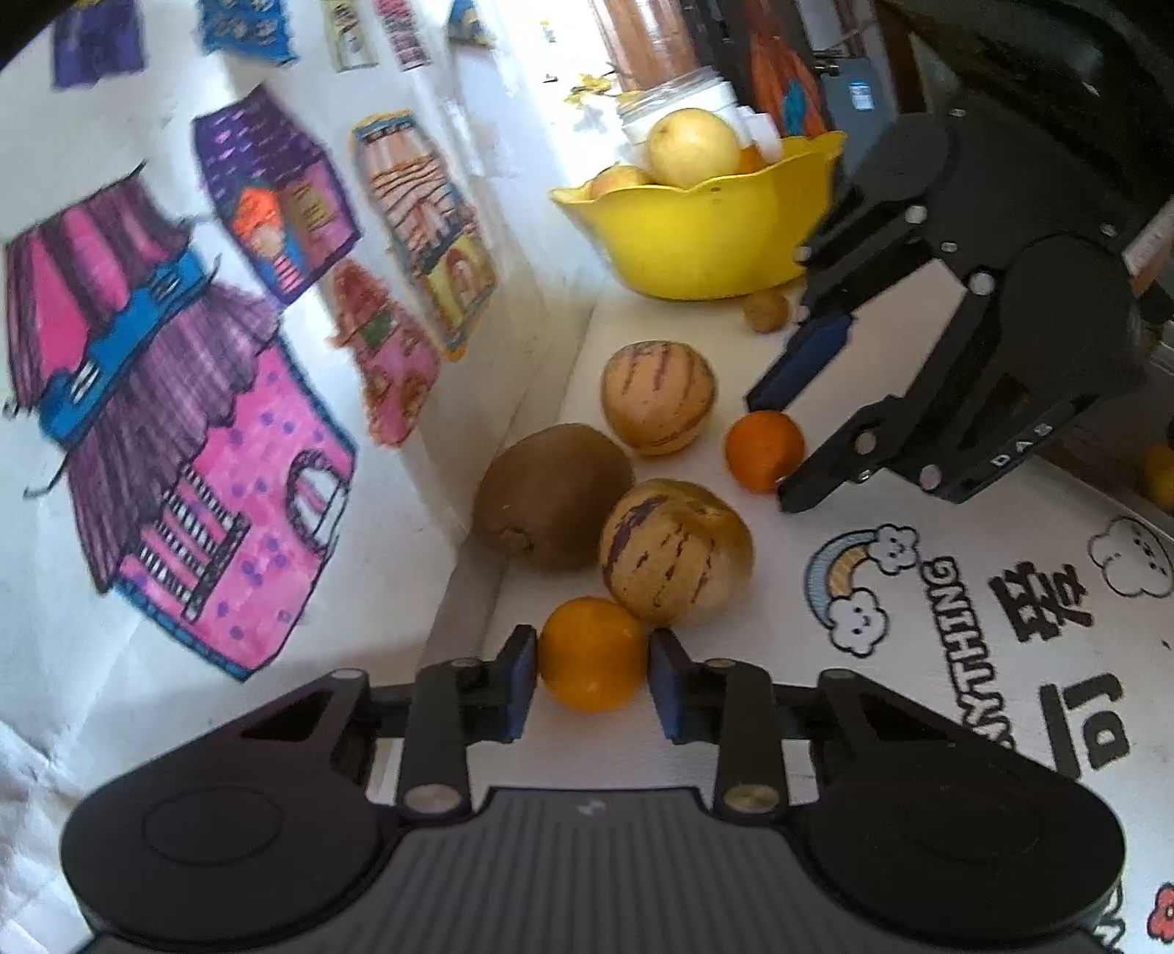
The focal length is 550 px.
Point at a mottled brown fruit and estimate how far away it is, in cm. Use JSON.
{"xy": [548, 494], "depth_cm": 18.7}
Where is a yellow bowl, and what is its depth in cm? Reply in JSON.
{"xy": [723, 236], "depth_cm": 29.6}
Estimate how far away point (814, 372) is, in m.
0.194
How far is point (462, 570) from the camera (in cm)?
18.4
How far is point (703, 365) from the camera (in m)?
0.231
